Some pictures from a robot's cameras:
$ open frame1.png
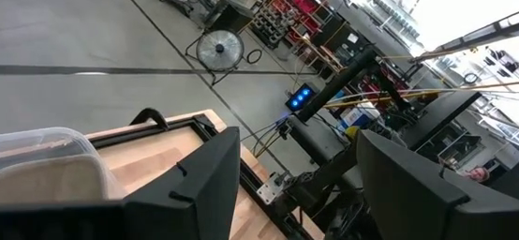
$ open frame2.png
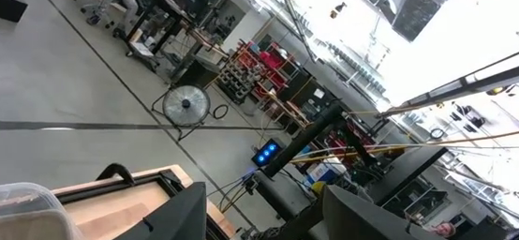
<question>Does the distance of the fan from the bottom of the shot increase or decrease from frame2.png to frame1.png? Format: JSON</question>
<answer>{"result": "increase"}</answer>
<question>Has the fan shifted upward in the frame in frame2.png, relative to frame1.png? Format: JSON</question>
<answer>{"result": "no"}</answer>
